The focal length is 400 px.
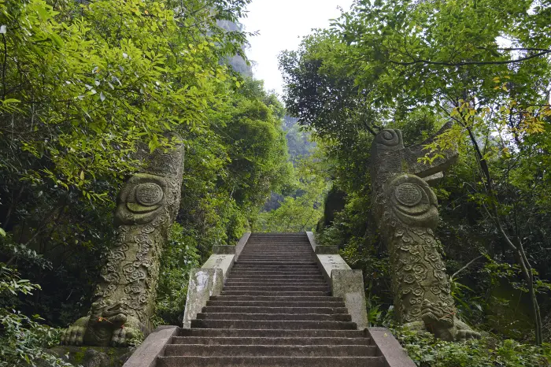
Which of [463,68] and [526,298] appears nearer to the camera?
[463,68]

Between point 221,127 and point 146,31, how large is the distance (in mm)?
9816

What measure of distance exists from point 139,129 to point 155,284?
2.67 m

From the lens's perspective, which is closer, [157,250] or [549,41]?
[549,41]

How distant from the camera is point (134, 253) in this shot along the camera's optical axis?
19.6 feet

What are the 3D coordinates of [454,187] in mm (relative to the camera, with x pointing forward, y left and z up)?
(9764, -4353, -85)

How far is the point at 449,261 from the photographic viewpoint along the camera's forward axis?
28.6 ft

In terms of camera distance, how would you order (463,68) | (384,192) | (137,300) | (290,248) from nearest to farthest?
(463,68) < (137,300) < (384,192) < (290,248)

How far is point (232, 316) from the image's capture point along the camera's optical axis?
5966 mm

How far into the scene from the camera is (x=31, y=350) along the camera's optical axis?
141 inches

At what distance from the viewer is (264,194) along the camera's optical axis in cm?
1771

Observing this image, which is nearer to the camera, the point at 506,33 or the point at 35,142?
the point at 35,142

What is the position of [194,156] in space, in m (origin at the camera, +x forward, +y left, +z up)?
(9.32, 1.88, 0.63)

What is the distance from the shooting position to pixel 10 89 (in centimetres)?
354

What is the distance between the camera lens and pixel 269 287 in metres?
7.36

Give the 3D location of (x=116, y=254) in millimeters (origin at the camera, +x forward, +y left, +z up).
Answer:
(5957, 2333, -1047)

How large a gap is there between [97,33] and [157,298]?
444cm

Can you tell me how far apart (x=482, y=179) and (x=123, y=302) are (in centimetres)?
630

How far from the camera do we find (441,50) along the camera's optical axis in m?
4.67

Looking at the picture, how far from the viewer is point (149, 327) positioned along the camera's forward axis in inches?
228

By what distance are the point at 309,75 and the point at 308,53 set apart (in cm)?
77

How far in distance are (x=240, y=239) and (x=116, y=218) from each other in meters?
6.14

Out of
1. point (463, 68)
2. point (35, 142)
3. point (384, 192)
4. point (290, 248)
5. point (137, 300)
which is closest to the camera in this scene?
point (35, 142)
